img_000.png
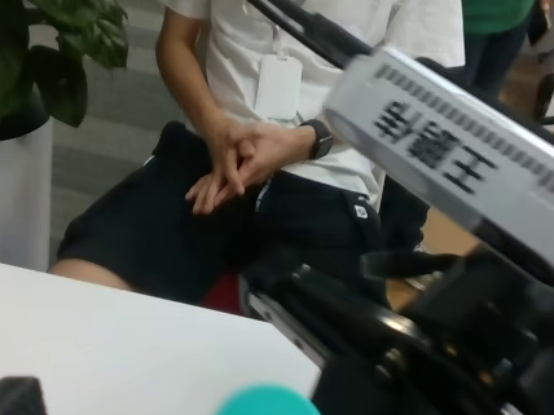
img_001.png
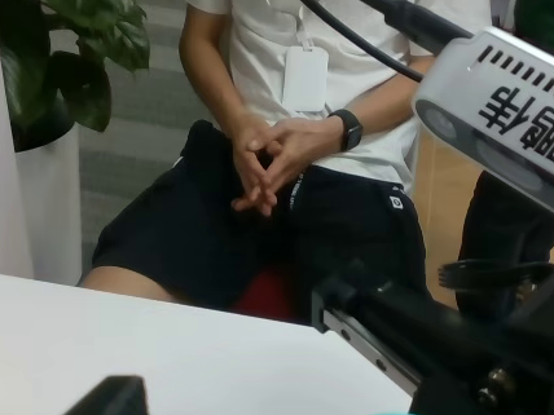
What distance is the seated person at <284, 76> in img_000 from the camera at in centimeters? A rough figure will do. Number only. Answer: 109
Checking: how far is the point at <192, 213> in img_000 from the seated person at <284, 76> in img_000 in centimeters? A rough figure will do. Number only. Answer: 23
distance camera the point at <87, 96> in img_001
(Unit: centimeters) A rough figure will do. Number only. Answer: 114
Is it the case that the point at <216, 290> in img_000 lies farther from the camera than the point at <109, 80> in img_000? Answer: No
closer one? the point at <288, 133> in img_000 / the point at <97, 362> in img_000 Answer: point at <97, 362> in img_000
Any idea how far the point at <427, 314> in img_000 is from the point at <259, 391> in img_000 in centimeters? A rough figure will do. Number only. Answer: 10
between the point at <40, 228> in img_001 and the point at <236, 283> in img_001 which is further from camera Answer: point at <40, 228> in img_001
